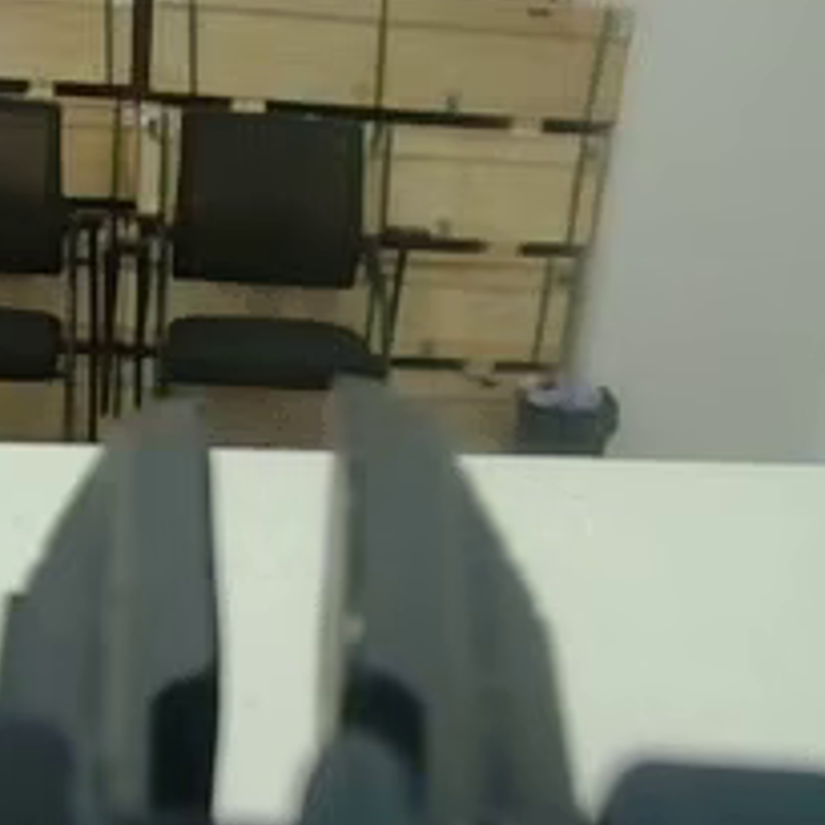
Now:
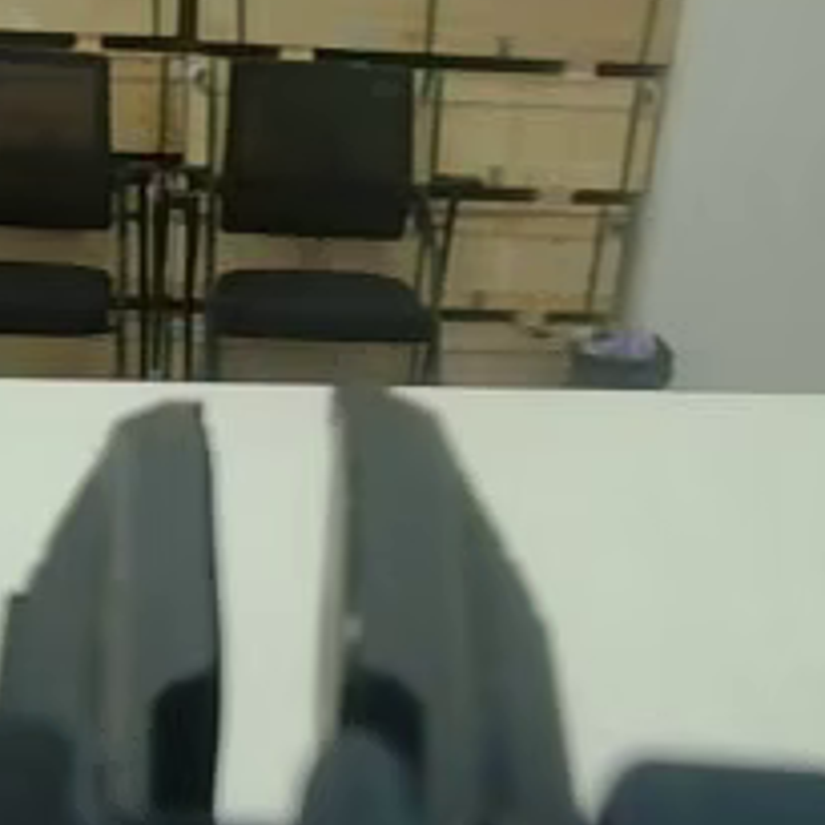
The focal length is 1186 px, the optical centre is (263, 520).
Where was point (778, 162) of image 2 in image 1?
[720, 219]
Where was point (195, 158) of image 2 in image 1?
[146, 206]
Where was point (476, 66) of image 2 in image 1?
[425, 120]
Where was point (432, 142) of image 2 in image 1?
[382, 194]
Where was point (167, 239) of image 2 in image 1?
[117, 285]
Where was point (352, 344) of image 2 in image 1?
[302, 392]
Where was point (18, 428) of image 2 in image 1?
out of view
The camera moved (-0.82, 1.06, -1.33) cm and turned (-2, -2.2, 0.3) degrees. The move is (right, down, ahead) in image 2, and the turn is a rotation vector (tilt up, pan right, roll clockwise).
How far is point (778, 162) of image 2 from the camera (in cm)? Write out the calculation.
In image 1: (720, 219)
Lens distortion: small
Corrected for the turn = (720, 219) rotated by (2, 2.2, -0.3) degrees = (776, 167)
Parallax in y = 167 − 162 = 5 px, too small to triangulate
Depth by eye ≈ 239.6 cm
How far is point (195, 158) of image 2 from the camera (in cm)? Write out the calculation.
In image 1: (146, 206)
Lens distortion: small
Corrected for the turn = (146, 206) rotated by (2, 2.2, -0.3) degrees = (189, 163)
Parallax in x = 189 − 195 = -6 px, too small to triangulate
Depth by eye ≈ 250.4 cm
